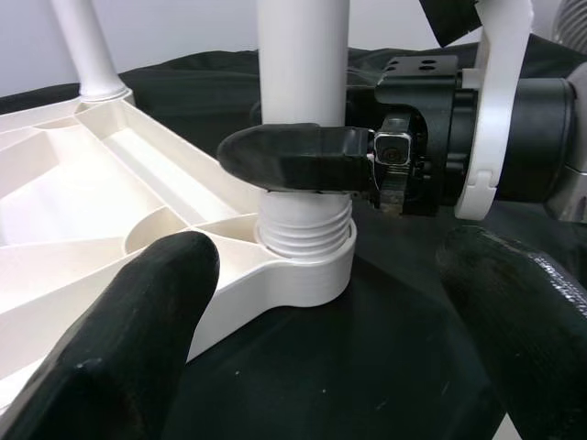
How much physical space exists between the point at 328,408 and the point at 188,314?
99 millimetres

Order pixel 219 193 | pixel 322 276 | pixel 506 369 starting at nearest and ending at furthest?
pixel 506 369 < pixel 322 276 < pixel 219 193

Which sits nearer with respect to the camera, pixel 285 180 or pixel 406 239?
pixel 285 180

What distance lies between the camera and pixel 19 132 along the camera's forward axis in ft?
1.03

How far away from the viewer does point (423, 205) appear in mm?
141

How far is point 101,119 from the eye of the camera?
359 mm

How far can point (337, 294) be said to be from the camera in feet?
0.63

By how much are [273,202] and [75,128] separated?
0.25 metres

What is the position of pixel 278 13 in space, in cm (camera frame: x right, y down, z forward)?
(-0.7, -7.2, 13.0)

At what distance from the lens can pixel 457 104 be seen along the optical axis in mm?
128

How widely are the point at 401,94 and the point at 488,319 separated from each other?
85 millimetres

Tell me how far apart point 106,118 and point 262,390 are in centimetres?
31.8

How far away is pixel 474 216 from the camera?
0.458ft

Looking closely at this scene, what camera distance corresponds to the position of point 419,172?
0.13 m

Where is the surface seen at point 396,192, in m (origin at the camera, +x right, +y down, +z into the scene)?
(0.034, -0.009, 0.130)

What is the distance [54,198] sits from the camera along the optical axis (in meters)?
0.27

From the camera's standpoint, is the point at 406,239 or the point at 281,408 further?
the point at 406,239

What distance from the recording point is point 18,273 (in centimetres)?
18.5

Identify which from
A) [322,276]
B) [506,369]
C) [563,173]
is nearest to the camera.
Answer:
[506,369]

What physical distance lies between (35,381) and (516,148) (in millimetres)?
139

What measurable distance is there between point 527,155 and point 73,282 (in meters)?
0.18

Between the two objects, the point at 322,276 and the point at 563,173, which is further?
the point at 322,276

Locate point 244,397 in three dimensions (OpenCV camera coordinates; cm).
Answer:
(-2.2, 7.4, 15.5)
